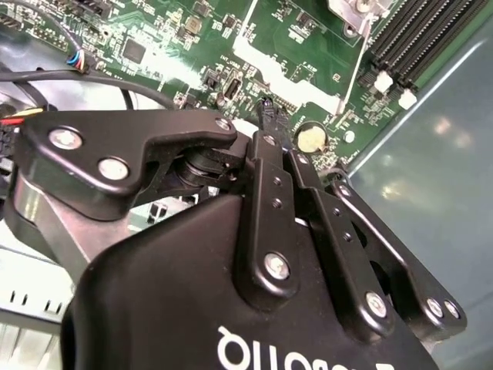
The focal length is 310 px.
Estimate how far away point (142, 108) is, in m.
0.21
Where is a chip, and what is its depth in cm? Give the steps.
Pixel: (134, 52)
Edge pixels: (124, 47), (143, 54)
Size in the image = √((143 − 124)² + (54 − 47)²) = 20 px
Physical size ≈ 1.1 cm
Distance from the camera = focal length × physical size ÷ size in the image = 310 × 1.1 ÷ 20 = 17.1 cm
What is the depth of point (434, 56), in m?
0.18
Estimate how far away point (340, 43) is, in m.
0.17
